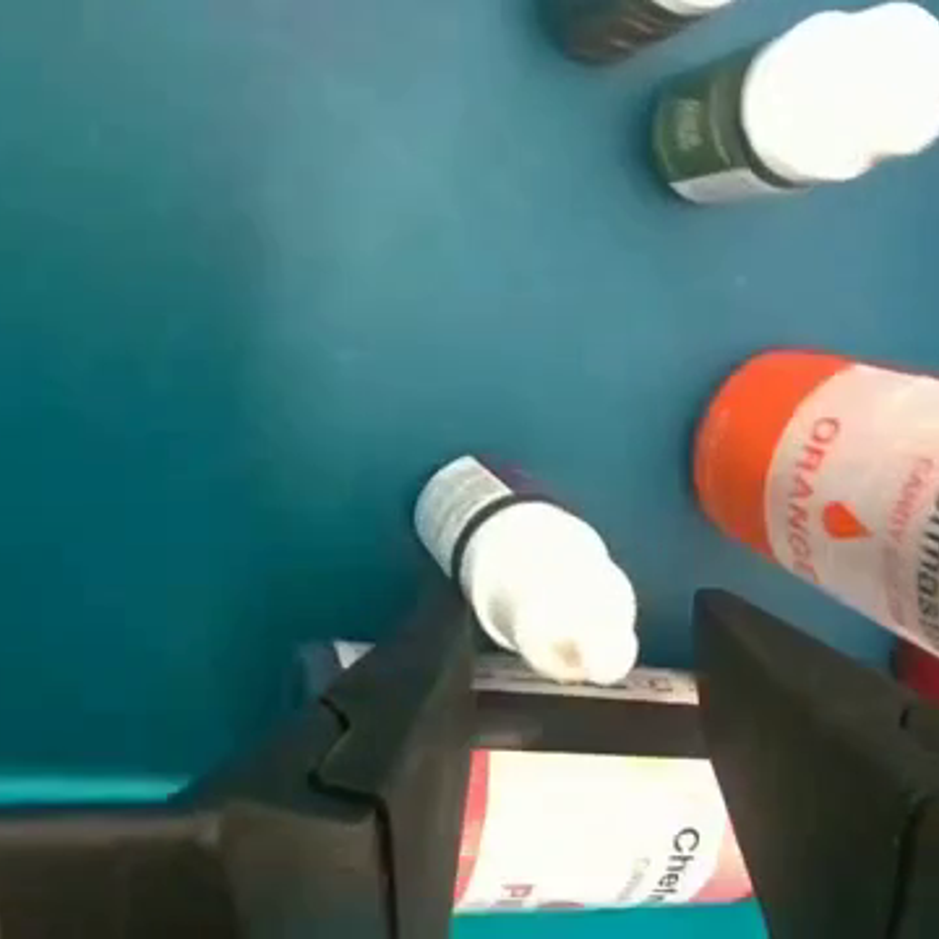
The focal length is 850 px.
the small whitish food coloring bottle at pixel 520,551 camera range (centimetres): 10
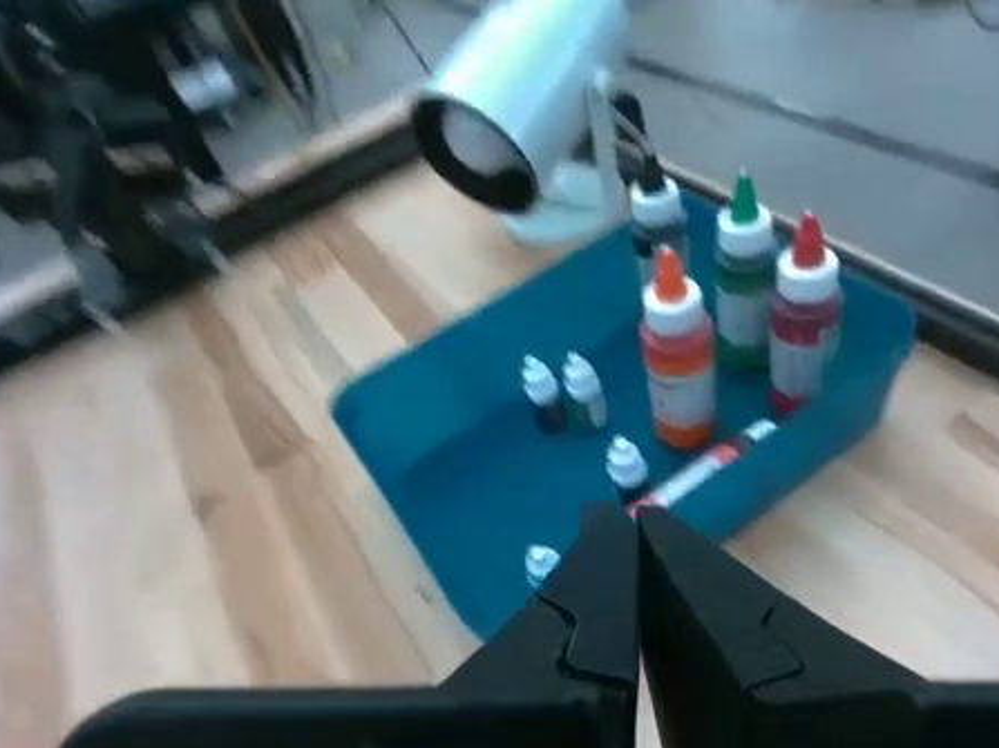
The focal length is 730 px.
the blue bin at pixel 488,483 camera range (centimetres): 42
